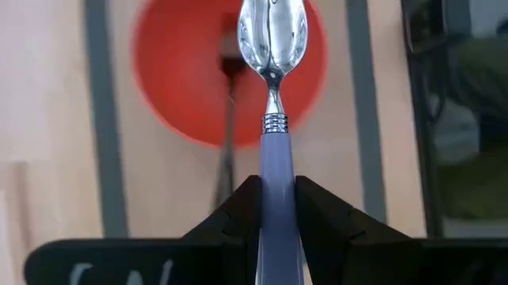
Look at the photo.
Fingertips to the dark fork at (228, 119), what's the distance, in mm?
About 117 mm
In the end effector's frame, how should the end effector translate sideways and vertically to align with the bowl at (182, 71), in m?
Left by 0.080 m, up by 0.038 m
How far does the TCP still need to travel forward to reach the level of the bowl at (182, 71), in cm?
About 15.4 cm
